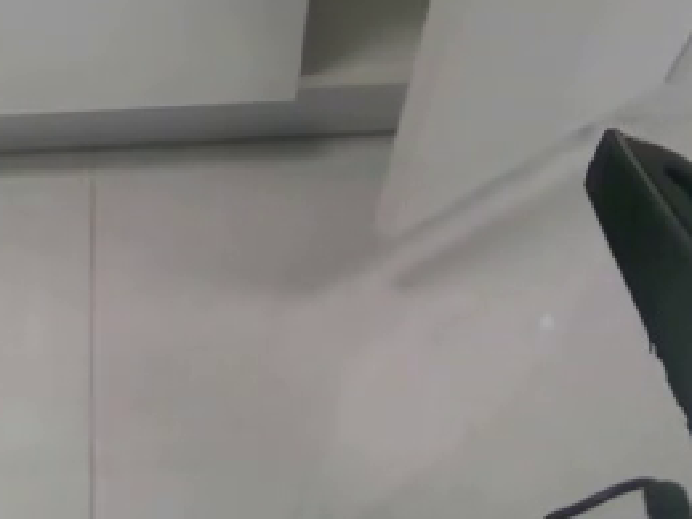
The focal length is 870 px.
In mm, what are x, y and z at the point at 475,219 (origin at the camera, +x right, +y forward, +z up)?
(133, 970, 43)

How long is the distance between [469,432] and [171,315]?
294 millimetres

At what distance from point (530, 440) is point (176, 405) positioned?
0.32m

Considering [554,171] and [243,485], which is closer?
[243,485]

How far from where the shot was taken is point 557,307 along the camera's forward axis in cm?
91.7

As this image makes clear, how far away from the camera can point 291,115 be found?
0.96m

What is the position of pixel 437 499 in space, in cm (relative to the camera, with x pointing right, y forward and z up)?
(7.3, 76.7, -20.2)

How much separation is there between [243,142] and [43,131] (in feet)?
0.73

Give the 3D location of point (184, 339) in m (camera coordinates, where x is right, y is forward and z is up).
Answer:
(-0.155, 0.816, -0.076)

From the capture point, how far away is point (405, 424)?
2.642 ft

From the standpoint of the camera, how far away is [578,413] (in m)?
0.85

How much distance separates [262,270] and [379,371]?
0.504ft

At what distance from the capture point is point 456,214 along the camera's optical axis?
3.167ft

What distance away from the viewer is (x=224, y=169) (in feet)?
3.11

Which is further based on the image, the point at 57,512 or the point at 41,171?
the point at 41,171

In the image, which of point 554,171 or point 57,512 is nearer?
point 57,512

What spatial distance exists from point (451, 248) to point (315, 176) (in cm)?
16.4

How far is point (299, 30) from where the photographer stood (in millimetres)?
811

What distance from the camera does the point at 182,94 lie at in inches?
33.21

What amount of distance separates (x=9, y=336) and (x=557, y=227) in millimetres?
584

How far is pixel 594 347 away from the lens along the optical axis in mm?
897
